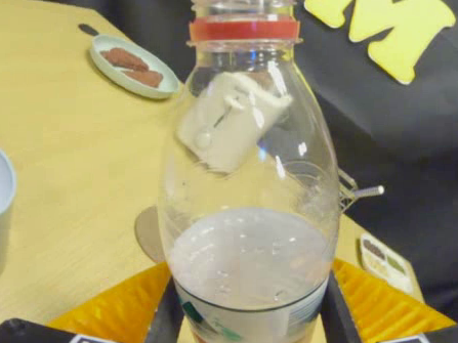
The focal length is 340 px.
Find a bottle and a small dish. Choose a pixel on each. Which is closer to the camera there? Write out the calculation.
Bottle: at (251, 172), depth ≈ 9.0 cm
Small dish: at (105, 42), depth ≈ 63.9 cm
Comparison: 9.0 < 63.9
Closer to the camera: bottle
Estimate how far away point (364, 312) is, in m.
0.093
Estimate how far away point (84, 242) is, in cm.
26.0
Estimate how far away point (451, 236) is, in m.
0.765
